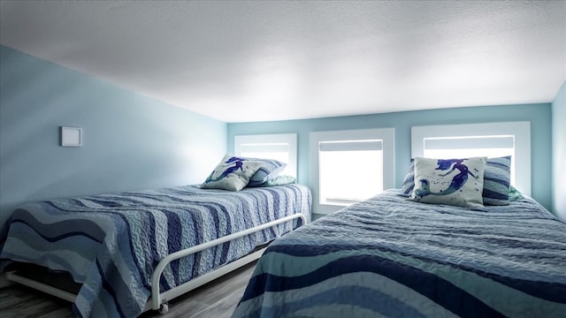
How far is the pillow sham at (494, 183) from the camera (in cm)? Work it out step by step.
Opposite edges: (496, 157), (496, 205)
Physical span: about 31.4 cm
Span in pixels = 205 - 157 = 48 px
Focal length: about 300 px
Distance = focal length * physical span / span in pixels = 300 * 31.4 / 48 = 196.2 cm
